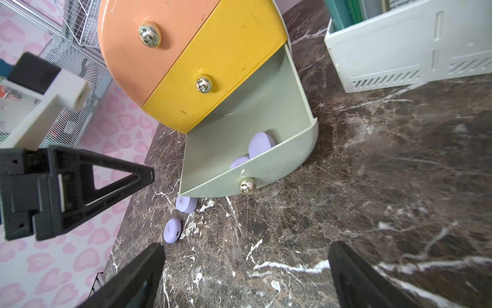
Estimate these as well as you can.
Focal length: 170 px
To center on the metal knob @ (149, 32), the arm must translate left.
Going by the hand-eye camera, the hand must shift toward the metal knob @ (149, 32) up.
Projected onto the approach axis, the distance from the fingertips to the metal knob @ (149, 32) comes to 15 centimeters.
